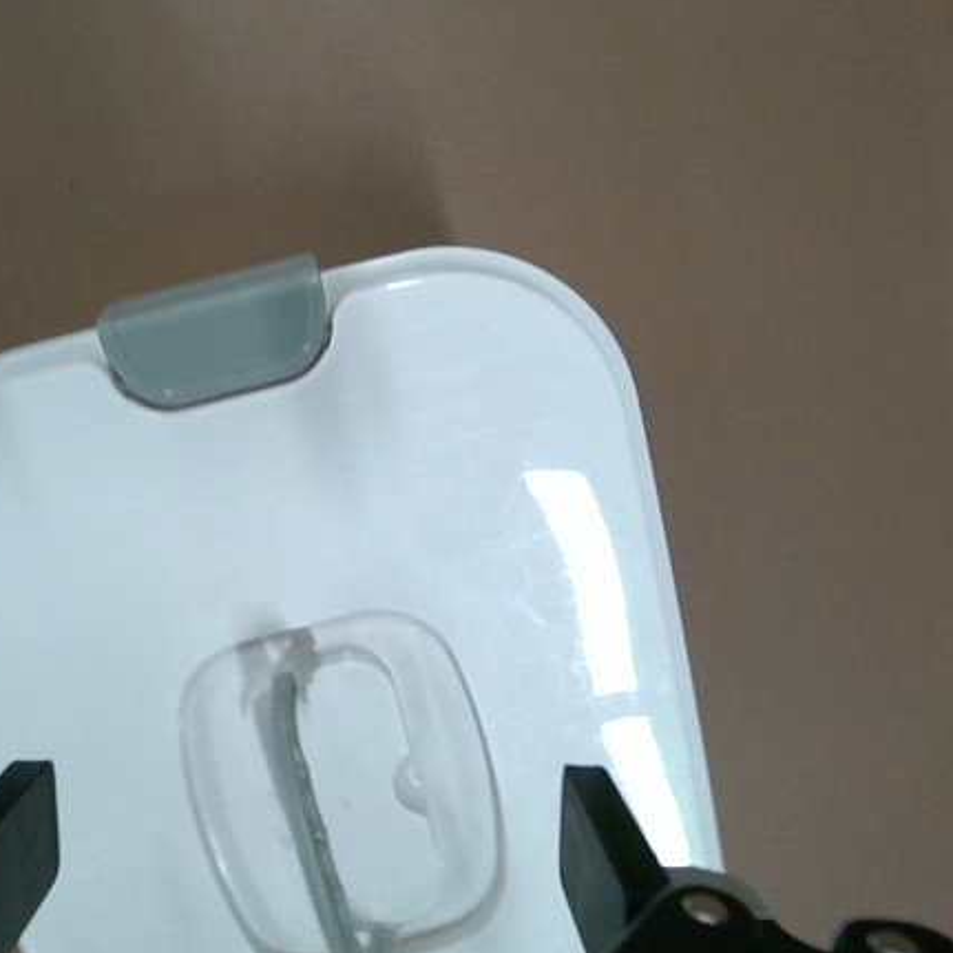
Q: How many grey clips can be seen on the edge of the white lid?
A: Just one.
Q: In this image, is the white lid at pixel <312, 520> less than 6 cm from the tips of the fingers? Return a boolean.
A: False
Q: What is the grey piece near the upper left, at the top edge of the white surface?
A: It looks like a grey plastic latch clipped over the edge of a lid.
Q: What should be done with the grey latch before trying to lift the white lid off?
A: Unclip it first.
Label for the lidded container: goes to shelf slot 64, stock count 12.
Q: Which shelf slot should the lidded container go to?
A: The lidded container should go to shelf slot 64.
